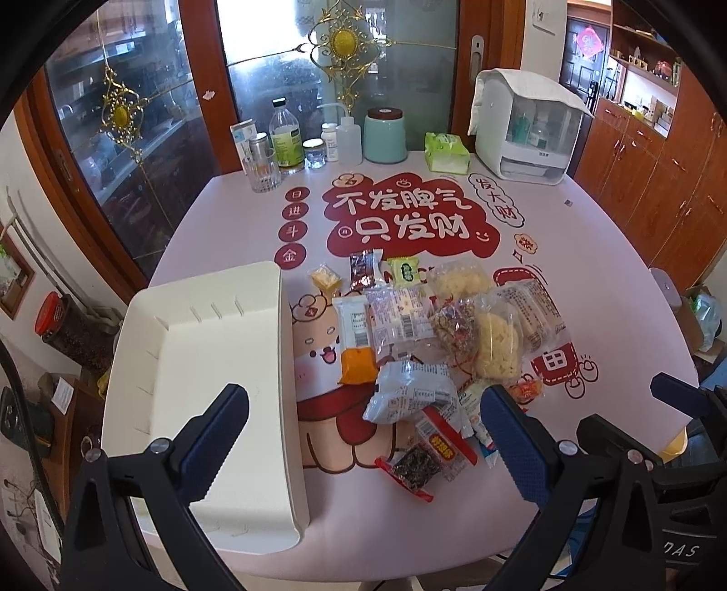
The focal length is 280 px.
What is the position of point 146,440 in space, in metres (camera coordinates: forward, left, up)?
(0.263, 0.291, -0.178)

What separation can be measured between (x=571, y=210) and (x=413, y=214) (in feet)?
1.46

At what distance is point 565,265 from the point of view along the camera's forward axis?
0.43 m

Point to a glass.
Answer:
(264, 173)

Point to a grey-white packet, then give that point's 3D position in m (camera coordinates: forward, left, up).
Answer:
[409, 396], at (0.250, -0.045, -0.082)

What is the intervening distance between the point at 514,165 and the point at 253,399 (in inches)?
29.06

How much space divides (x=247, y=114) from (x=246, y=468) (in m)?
0.78

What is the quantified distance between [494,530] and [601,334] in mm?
349

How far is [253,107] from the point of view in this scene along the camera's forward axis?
55.3cm

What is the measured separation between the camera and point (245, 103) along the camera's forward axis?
54.0 cm

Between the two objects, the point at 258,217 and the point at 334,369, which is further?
the point at 258,217

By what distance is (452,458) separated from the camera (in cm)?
23.4

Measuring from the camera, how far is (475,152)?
0.69 meters

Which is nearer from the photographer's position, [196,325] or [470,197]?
[196,325]

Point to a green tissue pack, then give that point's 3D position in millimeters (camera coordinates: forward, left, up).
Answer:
(446, 152), at (567, -201, 368)

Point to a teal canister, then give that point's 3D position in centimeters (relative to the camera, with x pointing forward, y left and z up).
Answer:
[385,134], at (57.1, -5.6, 41.2)

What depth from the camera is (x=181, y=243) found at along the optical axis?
0.50 meters

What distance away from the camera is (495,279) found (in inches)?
16.11

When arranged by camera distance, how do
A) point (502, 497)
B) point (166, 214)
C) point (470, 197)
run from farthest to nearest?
point (166, 214)
point (470, 197)
point (502, 497)

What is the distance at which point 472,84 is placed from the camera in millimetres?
521

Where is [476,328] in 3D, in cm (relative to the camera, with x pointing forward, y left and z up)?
(31.3, -13.6, -2.4)

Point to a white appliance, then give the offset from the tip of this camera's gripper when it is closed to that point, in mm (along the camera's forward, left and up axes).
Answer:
(527, 127), offset (347, -398, 467)

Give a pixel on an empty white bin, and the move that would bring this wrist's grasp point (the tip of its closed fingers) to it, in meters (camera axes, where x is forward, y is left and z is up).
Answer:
(205, 364), offset (0.209, 0.217, -0.043)
